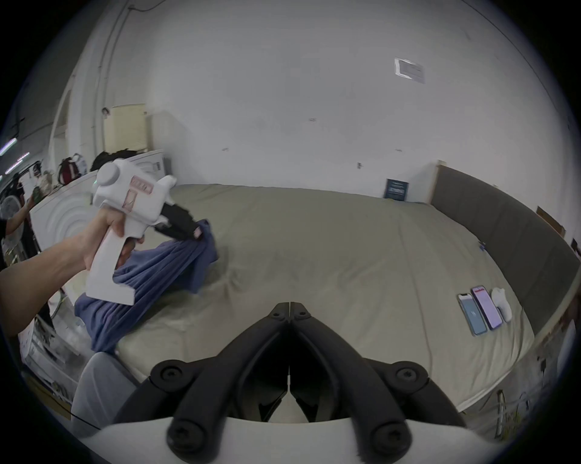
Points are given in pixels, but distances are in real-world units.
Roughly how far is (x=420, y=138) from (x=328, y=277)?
1193mm

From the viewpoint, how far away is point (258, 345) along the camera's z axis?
0.217 feet

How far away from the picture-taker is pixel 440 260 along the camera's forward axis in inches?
17.68

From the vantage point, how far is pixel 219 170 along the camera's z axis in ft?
4.093

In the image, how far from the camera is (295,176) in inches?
46.38

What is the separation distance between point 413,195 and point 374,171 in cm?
37.3

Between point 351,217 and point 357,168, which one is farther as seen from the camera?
point 357,168

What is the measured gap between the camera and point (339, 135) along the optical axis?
0.986 m

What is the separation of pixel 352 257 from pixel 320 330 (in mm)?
444

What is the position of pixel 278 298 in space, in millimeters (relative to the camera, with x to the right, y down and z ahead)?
(-27, 147, 360)

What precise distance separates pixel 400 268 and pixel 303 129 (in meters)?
1.004

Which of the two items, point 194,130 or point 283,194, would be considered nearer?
point 283,194

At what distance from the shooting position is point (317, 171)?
1132 millimetres

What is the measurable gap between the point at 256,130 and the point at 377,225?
1000 millimetres

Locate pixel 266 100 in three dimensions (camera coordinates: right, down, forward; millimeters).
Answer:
(-163, -896, 940)

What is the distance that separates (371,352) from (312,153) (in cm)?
112.5

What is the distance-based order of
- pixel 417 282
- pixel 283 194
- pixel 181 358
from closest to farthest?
pixel 181 358 < pixel 417 282 < pixel 283 194

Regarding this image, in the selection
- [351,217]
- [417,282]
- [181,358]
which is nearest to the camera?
[181,358]

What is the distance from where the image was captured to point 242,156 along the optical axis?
3.821 ft

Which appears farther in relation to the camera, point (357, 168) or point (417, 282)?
point (357, 168)

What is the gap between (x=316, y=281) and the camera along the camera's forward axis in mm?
405

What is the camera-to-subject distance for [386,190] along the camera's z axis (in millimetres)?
1095

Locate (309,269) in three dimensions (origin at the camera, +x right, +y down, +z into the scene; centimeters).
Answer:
(4.9, 9.9, 44.1)
